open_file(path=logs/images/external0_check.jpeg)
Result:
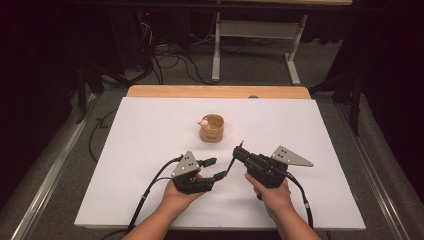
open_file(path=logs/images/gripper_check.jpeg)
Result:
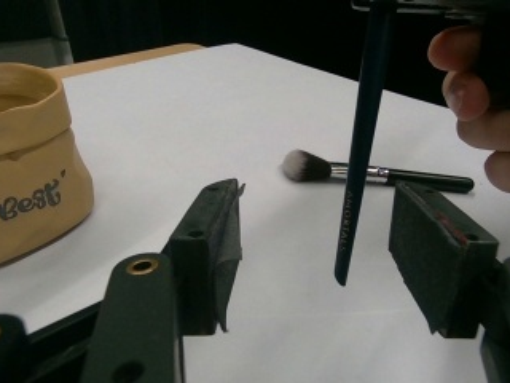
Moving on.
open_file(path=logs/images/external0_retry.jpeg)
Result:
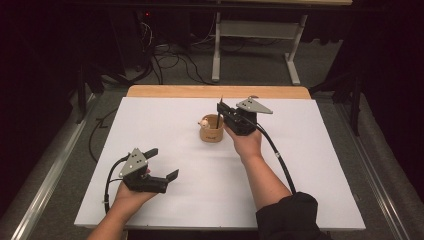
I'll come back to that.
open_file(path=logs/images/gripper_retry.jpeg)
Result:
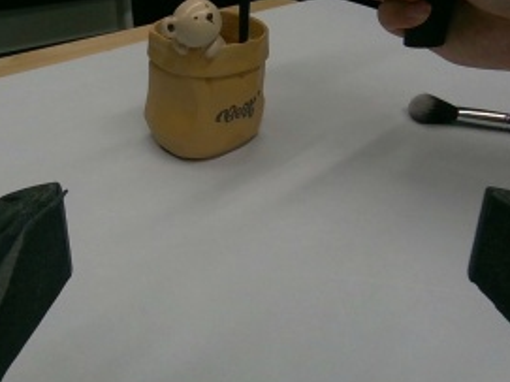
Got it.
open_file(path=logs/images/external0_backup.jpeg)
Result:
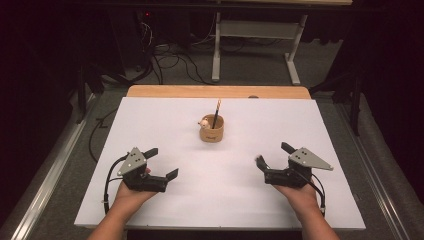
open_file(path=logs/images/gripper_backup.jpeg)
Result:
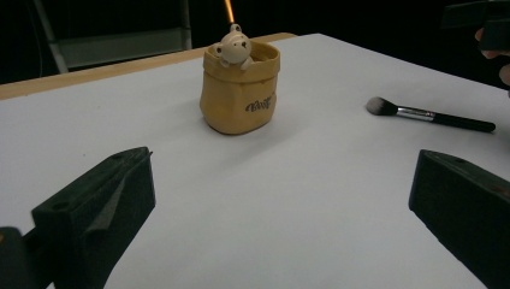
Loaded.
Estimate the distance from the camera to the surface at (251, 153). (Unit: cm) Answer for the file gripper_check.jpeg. 29.3
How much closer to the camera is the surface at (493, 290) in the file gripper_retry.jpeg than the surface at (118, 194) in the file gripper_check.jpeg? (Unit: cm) 14.9
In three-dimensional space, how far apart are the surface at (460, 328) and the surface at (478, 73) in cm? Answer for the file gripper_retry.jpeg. 33.9
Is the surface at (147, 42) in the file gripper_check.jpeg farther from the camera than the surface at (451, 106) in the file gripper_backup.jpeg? yes
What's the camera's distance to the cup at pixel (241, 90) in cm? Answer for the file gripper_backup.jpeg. 24.9
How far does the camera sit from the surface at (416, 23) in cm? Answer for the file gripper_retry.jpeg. 24.5
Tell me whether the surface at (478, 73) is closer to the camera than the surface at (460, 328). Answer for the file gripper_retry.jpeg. no
